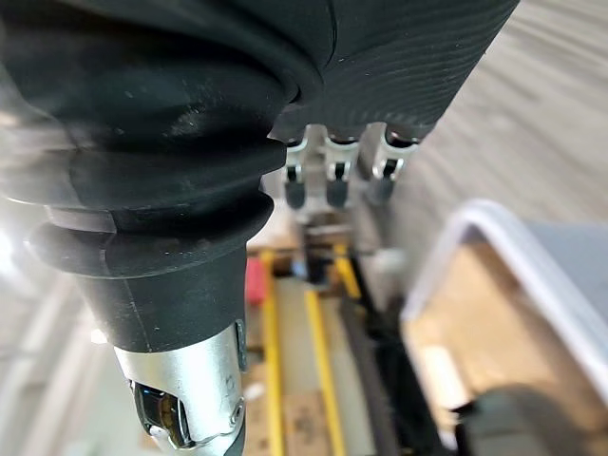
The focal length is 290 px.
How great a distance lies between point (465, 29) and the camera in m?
0.063

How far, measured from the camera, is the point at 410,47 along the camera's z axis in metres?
0.067

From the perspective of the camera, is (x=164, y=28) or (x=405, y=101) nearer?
(x=164, y=28)

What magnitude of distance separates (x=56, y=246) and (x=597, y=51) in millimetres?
976

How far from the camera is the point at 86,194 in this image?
0.049m

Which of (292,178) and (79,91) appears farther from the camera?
(292,178)

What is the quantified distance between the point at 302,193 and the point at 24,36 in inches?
5.94

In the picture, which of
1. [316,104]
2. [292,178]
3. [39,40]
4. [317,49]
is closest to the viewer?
[39,40]

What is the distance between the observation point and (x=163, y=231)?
0.190 ft

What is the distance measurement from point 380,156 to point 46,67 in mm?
139

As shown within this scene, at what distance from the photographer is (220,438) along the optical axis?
8.1 cm

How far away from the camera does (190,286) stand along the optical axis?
64mm

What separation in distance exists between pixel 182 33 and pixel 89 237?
0.041 meters

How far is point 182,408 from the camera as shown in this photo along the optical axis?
0.245 feet

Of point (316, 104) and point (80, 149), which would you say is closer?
point (80, 149)

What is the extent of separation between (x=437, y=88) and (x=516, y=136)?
995 mm

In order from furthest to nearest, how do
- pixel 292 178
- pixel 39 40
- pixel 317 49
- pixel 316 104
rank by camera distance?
pixel 292 178, pixel 316 104, pixel 317 49, pixel 39 40

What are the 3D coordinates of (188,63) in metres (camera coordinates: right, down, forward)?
(-0.017, -0.028, 0.046)

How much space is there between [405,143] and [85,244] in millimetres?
135

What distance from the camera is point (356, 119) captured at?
0.095 m

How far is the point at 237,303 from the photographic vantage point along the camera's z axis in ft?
0.253

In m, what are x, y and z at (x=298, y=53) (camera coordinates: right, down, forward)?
(0.000, -0.037, 0.057)

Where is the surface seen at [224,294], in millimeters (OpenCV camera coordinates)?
(-18, 13, 71)
